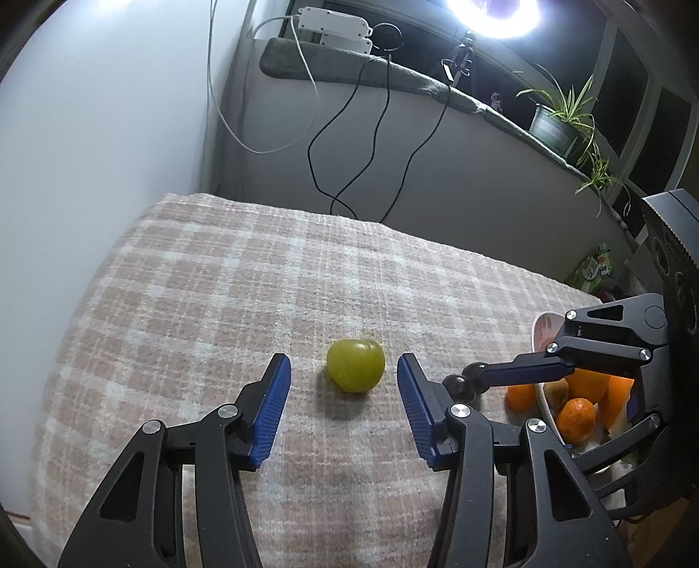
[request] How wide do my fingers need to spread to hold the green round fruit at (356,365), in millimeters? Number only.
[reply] 35
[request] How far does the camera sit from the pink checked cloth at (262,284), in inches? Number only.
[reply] 7.4
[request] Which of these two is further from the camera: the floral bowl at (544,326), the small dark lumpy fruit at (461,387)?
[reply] floral bowl
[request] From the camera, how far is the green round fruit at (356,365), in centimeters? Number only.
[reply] 14.2
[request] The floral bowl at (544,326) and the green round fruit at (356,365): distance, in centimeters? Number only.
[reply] 20.4
